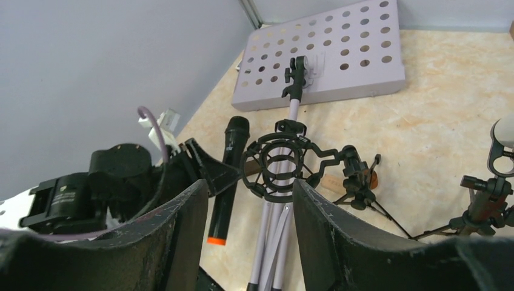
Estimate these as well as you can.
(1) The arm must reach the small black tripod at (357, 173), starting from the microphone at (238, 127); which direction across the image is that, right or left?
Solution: right
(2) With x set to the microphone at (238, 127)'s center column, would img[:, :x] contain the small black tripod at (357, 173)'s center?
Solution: no
